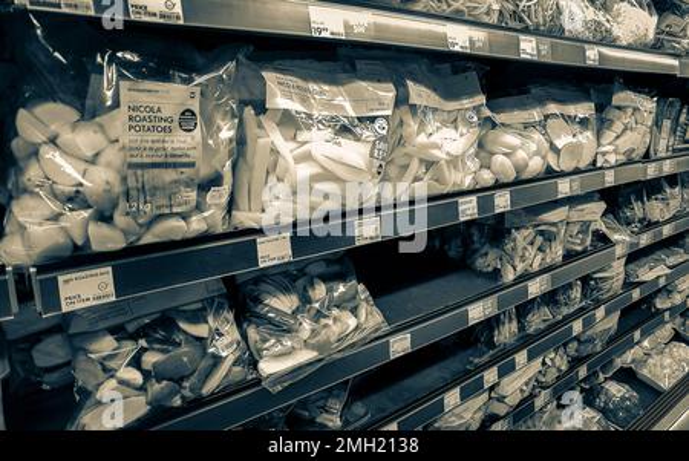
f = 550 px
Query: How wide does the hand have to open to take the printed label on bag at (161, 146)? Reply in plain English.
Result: Maybe 0.097 meters.
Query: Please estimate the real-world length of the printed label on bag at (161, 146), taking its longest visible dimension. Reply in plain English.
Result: It measures roughly 0.162 meters.
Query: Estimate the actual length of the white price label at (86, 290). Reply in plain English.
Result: Roughly 0.066 meters.
